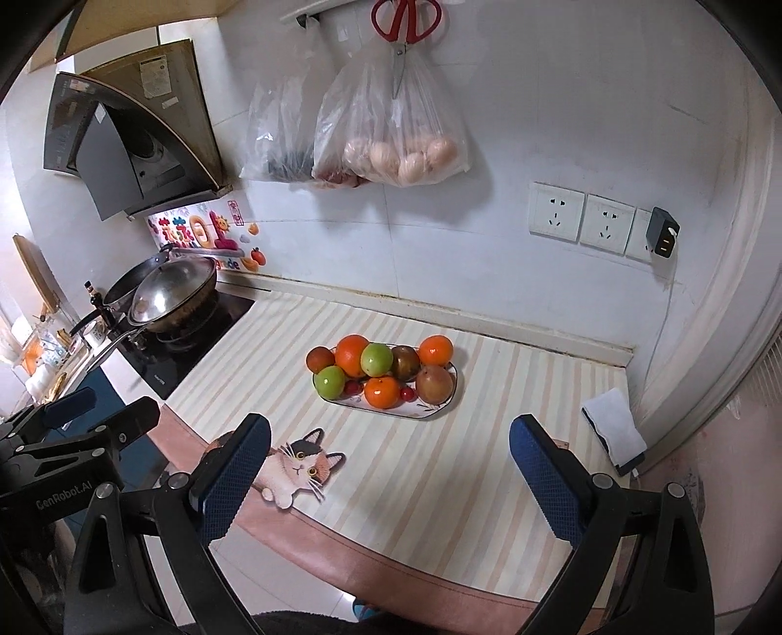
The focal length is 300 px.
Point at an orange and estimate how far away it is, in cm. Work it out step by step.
Pixel: (435, 351)
Opposite edges: (419, 348), (453, 351)
Apparent span = sqrt((453 - 419)^2 + (351 - 348)^2) = 34 px
Real span: about 6.3 cm
Depth = focal length * real span / apparent span = 300 * 6.3 / 34 = 55.6 cm
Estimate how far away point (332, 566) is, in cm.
34.5
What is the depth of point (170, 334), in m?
0.70
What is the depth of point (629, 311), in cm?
45.0
